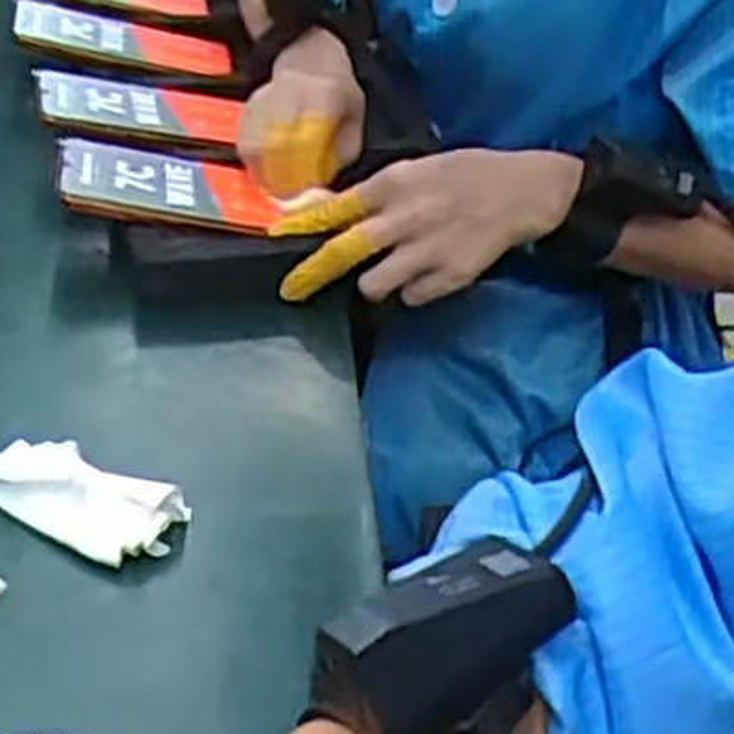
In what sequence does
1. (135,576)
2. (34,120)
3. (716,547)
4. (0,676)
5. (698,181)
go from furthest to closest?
(34,120) → (698,181) → (135,576) → (0,676) → (716,547)

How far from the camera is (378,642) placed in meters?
0.312

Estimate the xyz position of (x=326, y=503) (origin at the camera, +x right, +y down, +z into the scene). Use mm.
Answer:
(-19, 63, 579)

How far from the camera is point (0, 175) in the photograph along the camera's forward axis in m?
0.806

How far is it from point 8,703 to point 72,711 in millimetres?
25

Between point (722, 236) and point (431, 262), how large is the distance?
177mm

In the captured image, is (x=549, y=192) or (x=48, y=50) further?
(x=48, y=50)

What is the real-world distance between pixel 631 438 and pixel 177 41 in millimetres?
608

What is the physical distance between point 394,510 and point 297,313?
265 millimetres

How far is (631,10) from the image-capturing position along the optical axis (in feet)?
2.442

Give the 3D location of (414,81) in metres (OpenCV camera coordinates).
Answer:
(0.034, -0.205, 0.909)

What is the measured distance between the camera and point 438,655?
319 mm

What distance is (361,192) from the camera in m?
0.701

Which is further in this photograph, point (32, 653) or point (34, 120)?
point (34, 120)

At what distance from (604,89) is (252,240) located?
0.233 m

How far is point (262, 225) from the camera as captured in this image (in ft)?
2.389

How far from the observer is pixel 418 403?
3.021 ft

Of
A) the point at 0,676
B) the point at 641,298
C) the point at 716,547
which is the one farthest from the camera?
the point at 641,298

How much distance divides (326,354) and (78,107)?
0.250 meters

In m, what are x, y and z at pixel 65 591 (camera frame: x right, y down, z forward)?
(-0.126, 0.094, 0.516)

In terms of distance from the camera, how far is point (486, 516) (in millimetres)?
399

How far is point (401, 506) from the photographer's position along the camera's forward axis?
0.919 meters
